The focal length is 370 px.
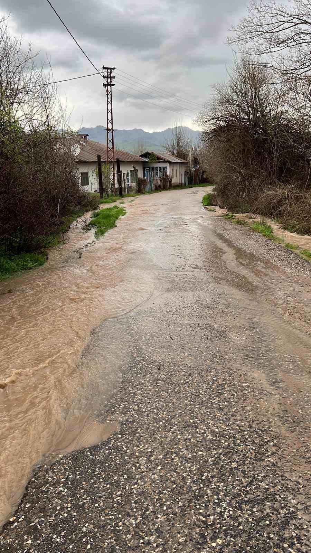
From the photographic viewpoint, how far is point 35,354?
190 inches

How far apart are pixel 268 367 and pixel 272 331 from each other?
1.05m

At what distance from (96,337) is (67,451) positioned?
2196 mm

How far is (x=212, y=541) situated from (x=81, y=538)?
818 mm

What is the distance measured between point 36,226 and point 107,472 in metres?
7.32

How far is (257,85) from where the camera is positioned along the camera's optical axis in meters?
18.2

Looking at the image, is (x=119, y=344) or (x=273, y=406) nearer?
(x=273, y=406)

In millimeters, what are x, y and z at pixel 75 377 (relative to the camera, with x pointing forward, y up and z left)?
(4254, -1156, 915)

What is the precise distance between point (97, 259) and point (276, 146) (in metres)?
11.3

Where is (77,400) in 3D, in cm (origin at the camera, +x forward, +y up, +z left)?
(384, -128, 80)

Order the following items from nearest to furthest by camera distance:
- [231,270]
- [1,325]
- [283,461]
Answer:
[283,461], [1,325], [231,270]

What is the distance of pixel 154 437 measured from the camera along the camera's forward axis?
10.5 feet

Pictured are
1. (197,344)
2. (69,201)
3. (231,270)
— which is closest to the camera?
(197,344)

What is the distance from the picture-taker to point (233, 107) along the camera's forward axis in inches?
750

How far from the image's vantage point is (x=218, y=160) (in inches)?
800

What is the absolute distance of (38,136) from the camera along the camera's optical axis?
8492 millimetres

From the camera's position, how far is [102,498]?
262 cm

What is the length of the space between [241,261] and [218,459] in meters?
6.60

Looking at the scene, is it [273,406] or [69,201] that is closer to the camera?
[273,406]

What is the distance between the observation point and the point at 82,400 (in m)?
3.83

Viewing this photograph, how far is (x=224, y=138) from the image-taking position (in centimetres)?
1977

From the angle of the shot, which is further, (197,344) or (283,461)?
(197,344)

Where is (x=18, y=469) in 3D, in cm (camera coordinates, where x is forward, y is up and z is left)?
(299, -155, 110)
